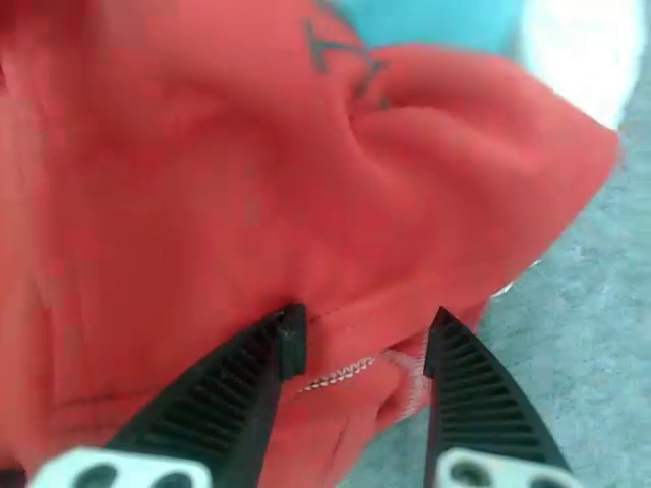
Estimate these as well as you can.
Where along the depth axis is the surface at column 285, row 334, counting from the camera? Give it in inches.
4.7 in
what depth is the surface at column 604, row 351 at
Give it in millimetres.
213 mm
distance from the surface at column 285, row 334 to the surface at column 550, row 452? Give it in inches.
2.6 in
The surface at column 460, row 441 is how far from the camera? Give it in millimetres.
83 mm
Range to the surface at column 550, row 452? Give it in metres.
0.079 m
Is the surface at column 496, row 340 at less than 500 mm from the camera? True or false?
true
